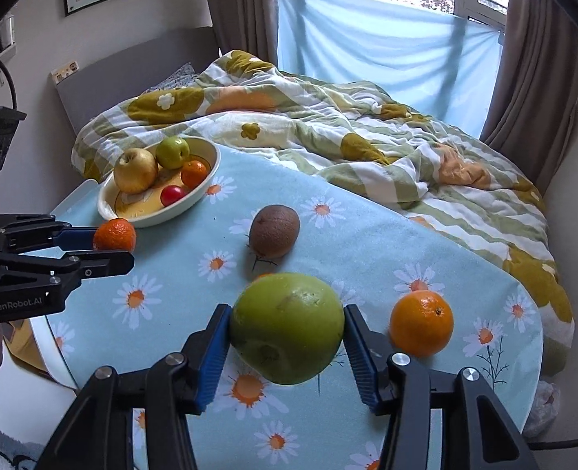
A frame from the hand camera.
Q: Which sits in front relative to the camera, the point at (377, 286) or the green apple at pixel (287, 328)?
A: green apple at pixel (287, 328)
Q: The point at (166, 367) vs the point at (352, 404), which is nearer the lens?
A: point at (166, 367)
Q: What's the distance from my viewpoint to the point at (340, 389) (cm)? Roughly is fine.
A: 18
Q: I'd like to know how much farther the point at (196, 56) is than the point at (437, 425) from where the camera is. Measure in cm. Roughly is fine.
A: 109
